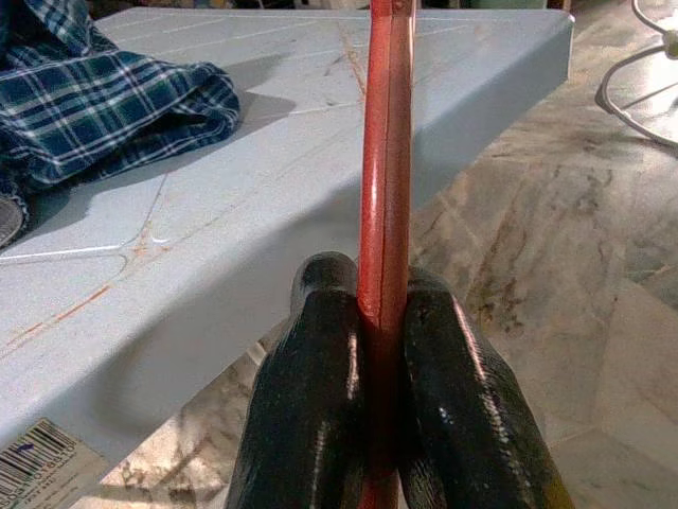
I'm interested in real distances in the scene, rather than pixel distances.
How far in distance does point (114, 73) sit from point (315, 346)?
0.21m

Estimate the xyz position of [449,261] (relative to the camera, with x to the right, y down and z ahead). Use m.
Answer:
(0.295, 0.017, 1.192)

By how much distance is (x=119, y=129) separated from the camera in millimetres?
215

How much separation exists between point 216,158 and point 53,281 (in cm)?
9.5

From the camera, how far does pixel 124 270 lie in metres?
0.17

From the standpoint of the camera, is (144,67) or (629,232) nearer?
(144,67)

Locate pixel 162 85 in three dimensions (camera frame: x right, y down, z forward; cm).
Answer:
(-9.3, -8.7, 22.0)

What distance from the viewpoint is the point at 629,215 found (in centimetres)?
118.9

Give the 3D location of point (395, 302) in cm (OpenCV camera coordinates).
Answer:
(0.9, 0.8, 7.0)

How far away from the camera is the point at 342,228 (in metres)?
0.19

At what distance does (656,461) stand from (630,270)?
1.518ft

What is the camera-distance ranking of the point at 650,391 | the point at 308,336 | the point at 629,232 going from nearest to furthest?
the point at 308,336 < the point at 650,391 < the point at 629,232

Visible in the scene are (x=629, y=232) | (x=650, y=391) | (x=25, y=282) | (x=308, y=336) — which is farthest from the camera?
(x=629, y=232)

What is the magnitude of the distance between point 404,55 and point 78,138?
191 mm

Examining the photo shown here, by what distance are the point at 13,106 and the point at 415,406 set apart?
222 millimetres

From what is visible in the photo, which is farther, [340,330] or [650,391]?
[650,391]

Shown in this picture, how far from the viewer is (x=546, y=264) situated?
111.7 cm

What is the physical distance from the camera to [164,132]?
23.5cm

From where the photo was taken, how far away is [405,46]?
8.0 centimetres

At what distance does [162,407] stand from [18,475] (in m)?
0.04

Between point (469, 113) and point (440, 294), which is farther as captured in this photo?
point (469, 113)

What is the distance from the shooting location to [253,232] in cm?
17.0

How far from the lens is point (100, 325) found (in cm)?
15.0
